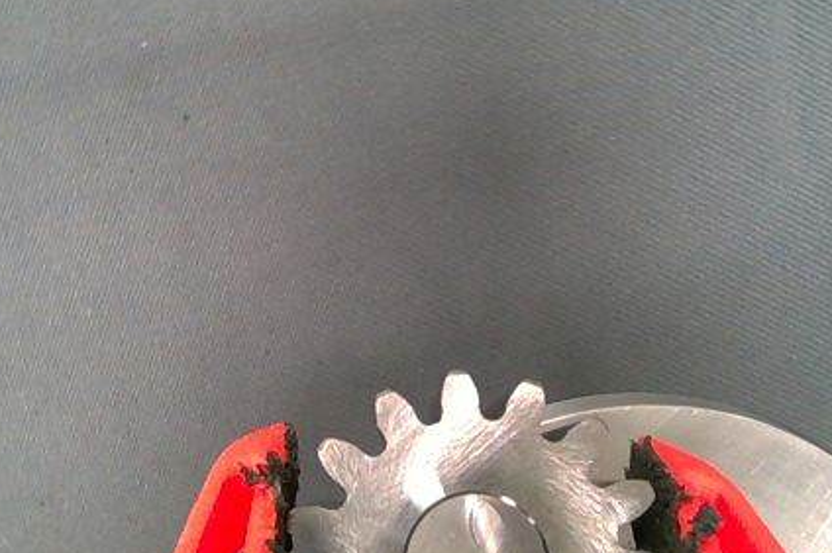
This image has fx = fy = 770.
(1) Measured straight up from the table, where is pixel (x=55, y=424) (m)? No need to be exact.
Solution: 0.00
